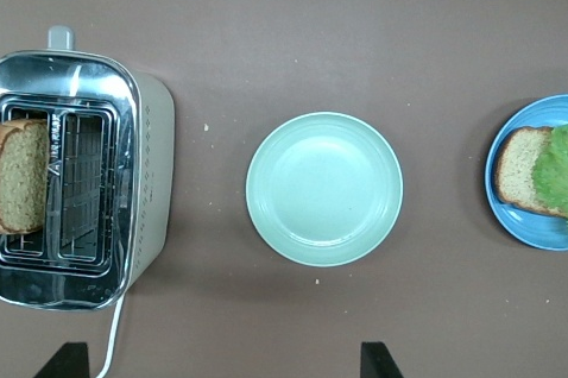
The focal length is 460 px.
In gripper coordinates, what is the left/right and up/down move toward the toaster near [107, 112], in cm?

12.6 centimetres left / 9.9 centimetres up

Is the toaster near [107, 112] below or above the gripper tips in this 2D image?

above

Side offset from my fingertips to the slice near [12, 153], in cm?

20.4 centimetres left

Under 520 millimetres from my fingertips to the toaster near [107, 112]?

yes

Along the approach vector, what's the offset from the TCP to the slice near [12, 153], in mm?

244 millimetres

